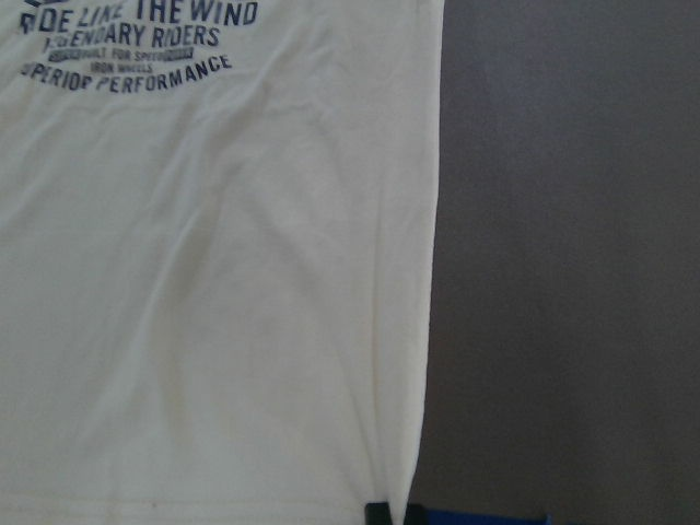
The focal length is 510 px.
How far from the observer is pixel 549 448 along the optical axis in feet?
0.706

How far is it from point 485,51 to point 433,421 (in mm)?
197

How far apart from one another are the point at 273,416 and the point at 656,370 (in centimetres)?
17.0

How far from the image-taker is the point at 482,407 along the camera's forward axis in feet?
0.729

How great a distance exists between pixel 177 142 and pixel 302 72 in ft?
0.256

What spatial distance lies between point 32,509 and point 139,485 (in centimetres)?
5.0

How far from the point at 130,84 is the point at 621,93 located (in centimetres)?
26.6

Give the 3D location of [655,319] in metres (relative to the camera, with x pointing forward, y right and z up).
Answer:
(0.227, 0.137, -0.027)

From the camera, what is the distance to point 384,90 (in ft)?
0.901

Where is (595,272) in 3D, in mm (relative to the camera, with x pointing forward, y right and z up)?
(236, 114, -6)

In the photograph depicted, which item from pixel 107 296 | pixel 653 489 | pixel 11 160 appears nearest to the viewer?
pixel 653 489

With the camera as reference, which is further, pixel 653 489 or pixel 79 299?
pixel 79 299

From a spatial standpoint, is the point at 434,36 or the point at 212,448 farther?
the point at 434,36

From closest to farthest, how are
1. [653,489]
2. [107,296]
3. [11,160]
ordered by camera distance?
[653,489], [107,296], [11,160]

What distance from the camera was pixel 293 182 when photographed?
261 millimetres

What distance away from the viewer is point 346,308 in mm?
236

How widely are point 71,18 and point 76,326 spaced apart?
7.45 inches

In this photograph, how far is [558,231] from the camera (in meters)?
0.243

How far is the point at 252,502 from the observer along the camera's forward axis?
0.217 m

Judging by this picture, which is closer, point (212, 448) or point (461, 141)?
point (212, 448)

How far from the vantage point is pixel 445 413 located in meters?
0.223

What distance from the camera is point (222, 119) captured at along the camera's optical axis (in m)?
0.274

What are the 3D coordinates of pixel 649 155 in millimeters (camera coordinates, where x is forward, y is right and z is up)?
(250, 148, 52)
